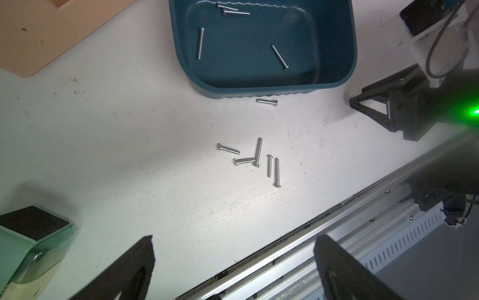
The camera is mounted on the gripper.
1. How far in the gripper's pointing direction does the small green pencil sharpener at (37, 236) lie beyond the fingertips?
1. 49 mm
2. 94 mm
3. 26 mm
1.
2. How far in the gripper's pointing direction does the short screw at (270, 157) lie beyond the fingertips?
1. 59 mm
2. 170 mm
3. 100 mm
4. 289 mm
2.
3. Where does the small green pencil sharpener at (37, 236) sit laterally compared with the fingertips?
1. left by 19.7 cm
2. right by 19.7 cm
1.
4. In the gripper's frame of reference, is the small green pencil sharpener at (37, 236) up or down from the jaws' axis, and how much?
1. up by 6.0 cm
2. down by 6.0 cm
2.
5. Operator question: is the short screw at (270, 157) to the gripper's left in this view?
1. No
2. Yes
1.
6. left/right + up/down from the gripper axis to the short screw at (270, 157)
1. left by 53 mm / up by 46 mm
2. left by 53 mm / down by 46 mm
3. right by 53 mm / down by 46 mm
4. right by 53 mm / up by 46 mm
3.
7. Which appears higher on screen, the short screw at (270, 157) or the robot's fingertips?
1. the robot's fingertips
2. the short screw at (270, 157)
2.
